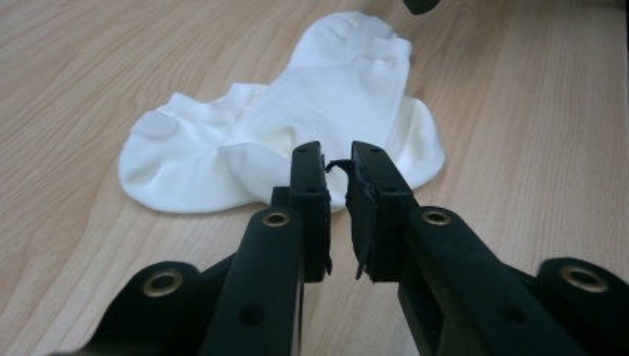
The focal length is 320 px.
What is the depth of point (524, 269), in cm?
14.5
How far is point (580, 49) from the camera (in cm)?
23.2
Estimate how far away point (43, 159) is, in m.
0.177
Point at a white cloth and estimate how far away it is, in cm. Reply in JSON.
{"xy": [206, 153], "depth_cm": 17.1}
